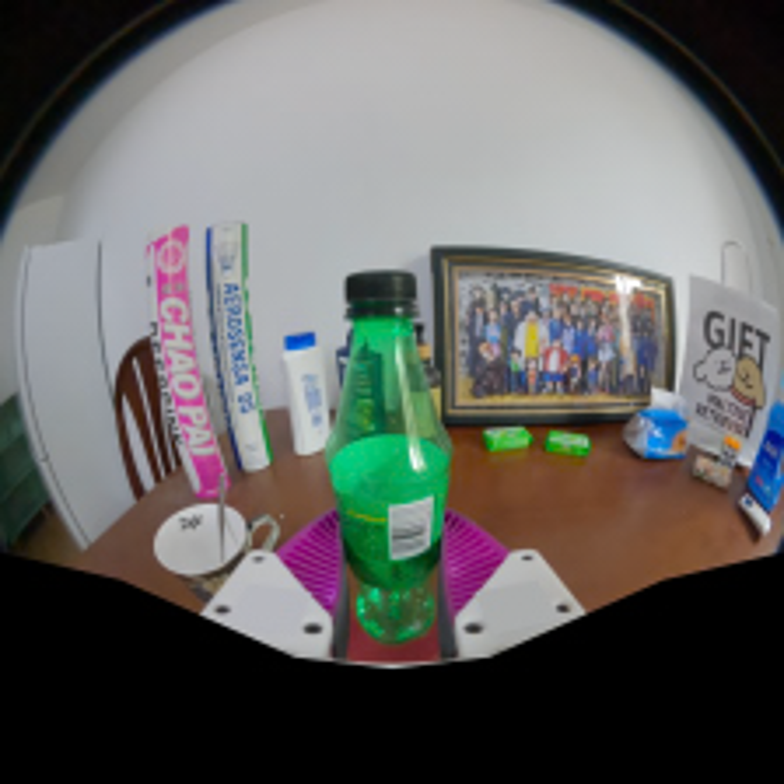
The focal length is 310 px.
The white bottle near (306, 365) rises 0.19 metres from the tabletop.
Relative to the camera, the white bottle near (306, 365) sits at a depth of 0.48 metres.
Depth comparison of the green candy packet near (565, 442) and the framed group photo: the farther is the framed group photo.
